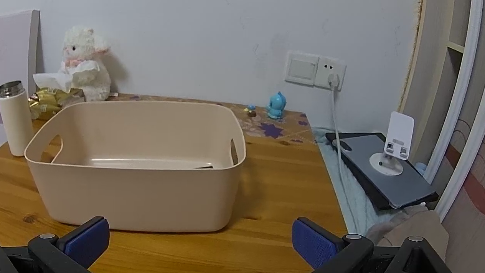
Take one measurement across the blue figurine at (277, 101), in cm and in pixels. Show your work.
Real span ≈ 7.0 cm
Endpoints: (271, 118), (281, 93)
Span in the image = √((281 − 271)² + (118 − 93)²) = 27 px
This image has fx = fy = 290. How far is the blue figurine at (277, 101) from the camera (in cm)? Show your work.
Distance = focal length × real span ÷ span in the image = 290 × 7.0 ÷ 27 = 75.2 cm
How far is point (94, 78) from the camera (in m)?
0.735
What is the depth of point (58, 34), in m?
0.779
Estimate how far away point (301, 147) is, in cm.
62.3
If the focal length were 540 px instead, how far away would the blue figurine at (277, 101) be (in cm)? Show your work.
Distance = focal length × real span ÷ span in the image = 540 × 7.0 ÷ 27 = 140.0 cm
